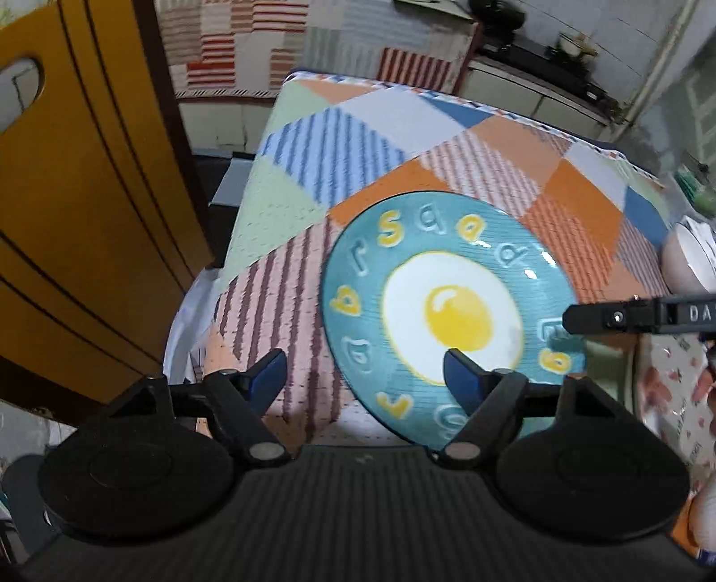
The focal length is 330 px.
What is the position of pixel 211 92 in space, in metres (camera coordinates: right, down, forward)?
(-0.552, -0.665, 0.981)

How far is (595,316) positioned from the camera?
16.2 centimetres

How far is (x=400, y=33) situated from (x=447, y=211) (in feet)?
3.11

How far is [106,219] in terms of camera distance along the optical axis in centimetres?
25.4

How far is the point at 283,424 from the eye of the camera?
0.17 meters

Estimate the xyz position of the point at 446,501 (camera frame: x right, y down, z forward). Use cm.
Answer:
(1.4, 3.9, 4.6)

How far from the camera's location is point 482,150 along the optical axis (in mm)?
350

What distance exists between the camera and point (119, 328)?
0.938 feet

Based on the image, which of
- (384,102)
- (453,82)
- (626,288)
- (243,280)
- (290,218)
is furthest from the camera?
(453,82)

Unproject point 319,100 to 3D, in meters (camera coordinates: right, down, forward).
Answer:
(-0.051, -0.201, 0.342)

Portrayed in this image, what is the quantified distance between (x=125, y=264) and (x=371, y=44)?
987 mm

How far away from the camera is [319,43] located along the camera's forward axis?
0.88 m

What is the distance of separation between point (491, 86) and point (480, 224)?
42.04 inches

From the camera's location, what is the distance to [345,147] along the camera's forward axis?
0.30m

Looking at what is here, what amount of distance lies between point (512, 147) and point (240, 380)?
0.41 meters

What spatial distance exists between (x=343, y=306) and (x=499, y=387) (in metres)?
0.12

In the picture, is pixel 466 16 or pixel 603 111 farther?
pixel 603 111

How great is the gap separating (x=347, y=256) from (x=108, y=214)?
25.5 centimetres

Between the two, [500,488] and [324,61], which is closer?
[500,488]

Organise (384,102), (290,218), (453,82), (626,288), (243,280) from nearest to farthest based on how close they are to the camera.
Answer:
(243,280) < (290,218) < (626,288) < (384,102) < (453,82)

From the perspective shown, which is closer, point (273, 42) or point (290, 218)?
point (290, 218)

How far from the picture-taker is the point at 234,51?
0.86 meters

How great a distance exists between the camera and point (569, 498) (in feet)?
0.13
